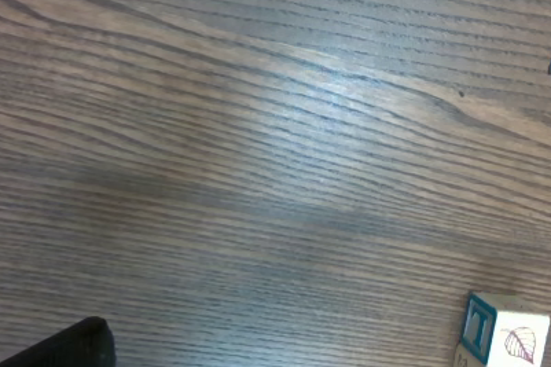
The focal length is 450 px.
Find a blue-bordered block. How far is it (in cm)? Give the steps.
Pixel: (504, 330)
Opposite edges: (462, 328), (546, 336)
Size in the image = √((546 - 462)² + (336 - 328)²) = 84 px
Real size ≈ 4.1 cm
Depth = focal length · real size / size in the image = 450 · 4.1 / 84 = 22.0 cm
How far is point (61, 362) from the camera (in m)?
0.077
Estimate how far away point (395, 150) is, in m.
0.227
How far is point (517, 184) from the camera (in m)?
0.245
